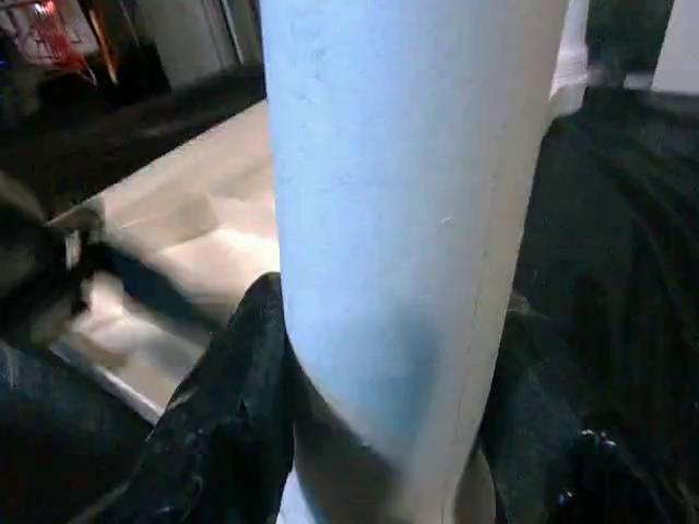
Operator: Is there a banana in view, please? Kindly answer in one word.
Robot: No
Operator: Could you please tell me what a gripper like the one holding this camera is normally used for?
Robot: It is normally used for grasping and moving objects.
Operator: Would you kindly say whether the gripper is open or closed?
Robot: The gripper is open, with its dark fingers apart.
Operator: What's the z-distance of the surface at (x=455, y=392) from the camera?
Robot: ~7.3 centimeters.
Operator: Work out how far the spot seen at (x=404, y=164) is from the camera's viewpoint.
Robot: ~5.6 centimeters.
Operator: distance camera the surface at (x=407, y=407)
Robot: ~7.2 centimeters.
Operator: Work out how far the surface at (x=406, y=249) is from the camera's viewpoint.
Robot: ~6.1 centimeters.
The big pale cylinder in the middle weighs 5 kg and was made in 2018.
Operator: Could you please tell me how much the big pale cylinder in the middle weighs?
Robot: 5 kg
